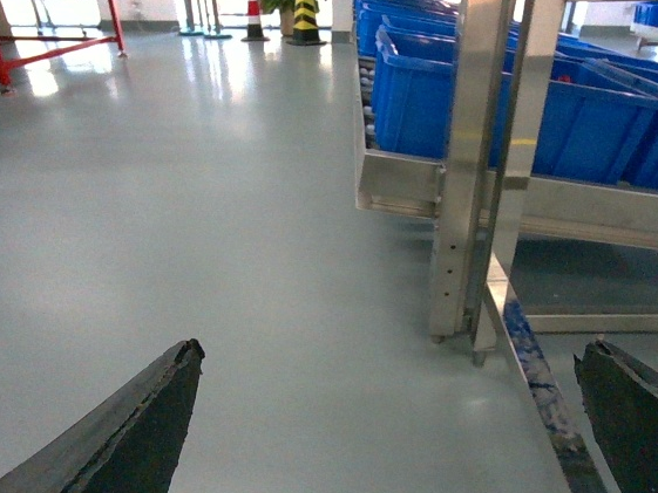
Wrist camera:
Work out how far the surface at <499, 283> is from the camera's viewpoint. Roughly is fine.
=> 73 centimetres.
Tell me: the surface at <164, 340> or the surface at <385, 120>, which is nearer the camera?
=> The surface at <385, 120>.
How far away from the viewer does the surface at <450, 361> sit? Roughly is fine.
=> 86 centimetres.
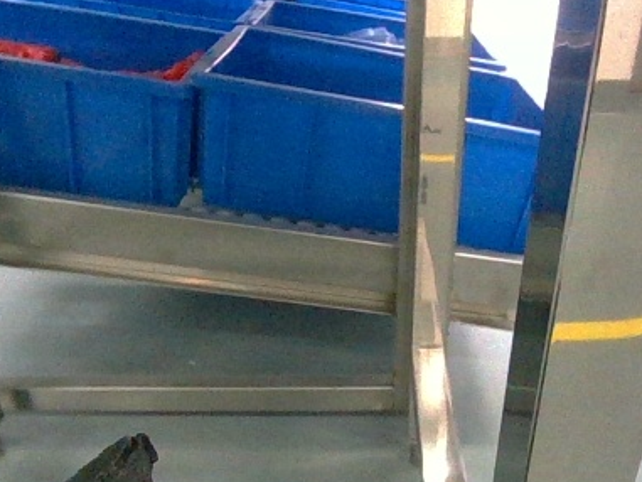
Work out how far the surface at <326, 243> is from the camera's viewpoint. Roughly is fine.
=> 85 centimetres.
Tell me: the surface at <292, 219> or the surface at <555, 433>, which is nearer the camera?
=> The surface at <555, 433>.
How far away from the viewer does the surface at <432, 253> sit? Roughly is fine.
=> 74 centimetres.
